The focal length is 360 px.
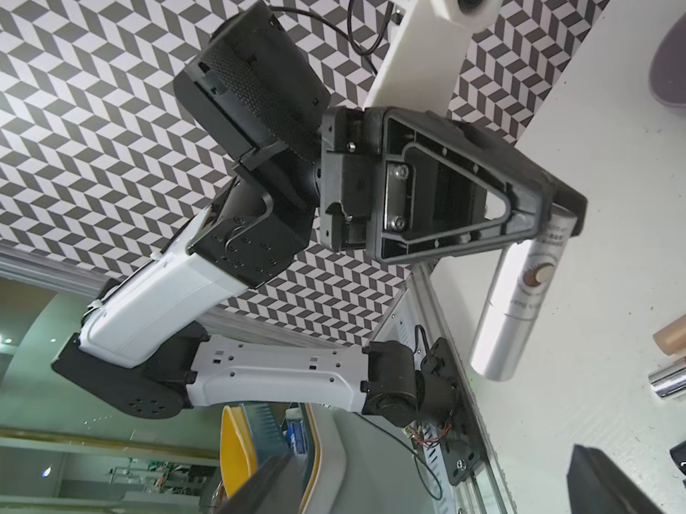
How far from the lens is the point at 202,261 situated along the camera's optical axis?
0.973ft

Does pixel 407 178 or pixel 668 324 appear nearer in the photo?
pixel 407 178

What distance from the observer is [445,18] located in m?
0.159

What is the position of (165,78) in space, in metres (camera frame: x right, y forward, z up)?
(-0.230, 0.536, 0.224)

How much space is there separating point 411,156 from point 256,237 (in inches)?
5.90

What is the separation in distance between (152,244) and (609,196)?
673 mm

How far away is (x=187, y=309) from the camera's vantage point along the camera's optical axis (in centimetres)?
33.4

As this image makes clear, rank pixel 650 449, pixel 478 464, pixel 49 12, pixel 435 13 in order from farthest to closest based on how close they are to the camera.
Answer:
pixel 49 12 > pixel 478 464 > pixel 650 449 > pixel 435 13

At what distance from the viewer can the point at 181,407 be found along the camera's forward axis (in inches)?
16.18

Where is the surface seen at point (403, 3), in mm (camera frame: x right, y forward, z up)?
(28, 159, 105)

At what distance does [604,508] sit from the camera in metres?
0.063

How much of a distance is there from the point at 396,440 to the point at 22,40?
692mm

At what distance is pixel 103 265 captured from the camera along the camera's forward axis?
26.85 inches

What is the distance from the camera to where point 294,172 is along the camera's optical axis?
0.850 feet

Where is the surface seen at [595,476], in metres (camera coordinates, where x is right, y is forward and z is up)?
(0.052, 0.067, -0.042)

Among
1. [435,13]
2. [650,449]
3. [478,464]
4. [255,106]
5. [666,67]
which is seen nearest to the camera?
[435,13]

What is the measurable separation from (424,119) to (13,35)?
1.925 feet

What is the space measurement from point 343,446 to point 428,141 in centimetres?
67.8

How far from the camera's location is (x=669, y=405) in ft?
0.818

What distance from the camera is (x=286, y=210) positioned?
10.47 inches

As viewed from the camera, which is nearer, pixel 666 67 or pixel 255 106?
pixel 255 106

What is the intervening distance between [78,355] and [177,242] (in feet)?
0.497

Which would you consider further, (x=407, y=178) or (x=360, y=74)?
(x=360, y=74)
